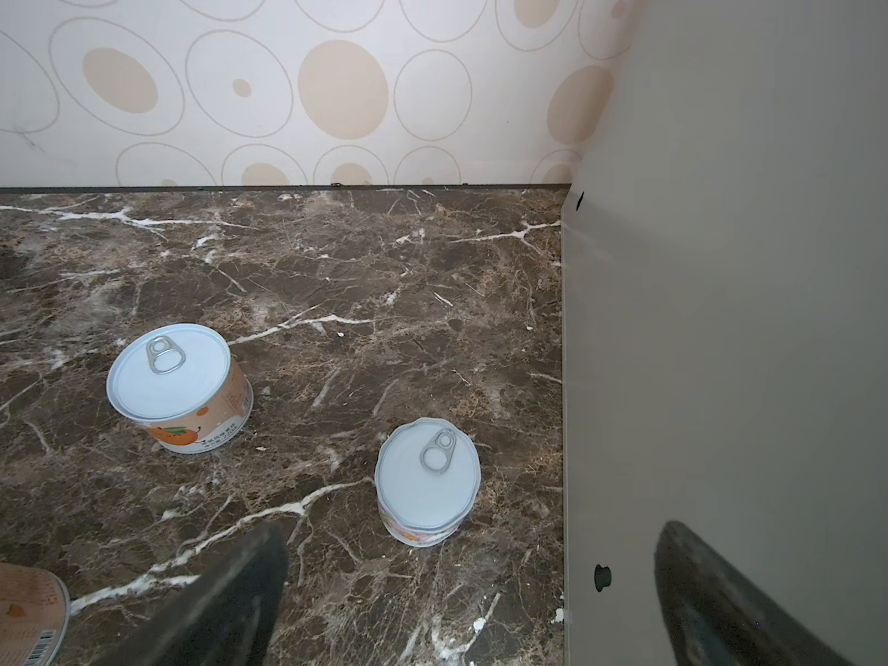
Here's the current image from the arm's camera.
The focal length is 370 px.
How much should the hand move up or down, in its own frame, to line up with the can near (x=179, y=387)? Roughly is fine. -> It's 6 centimetres down.
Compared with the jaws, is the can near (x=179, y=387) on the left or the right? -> The can near (x=179, y=387)? left.
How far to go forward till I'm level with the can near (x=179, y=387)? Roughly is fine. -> About 16 centimetres, forward only.
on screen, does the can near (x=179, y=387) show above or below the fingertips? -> In the shot, the can near (x=179, y=387) is above the fingertips.
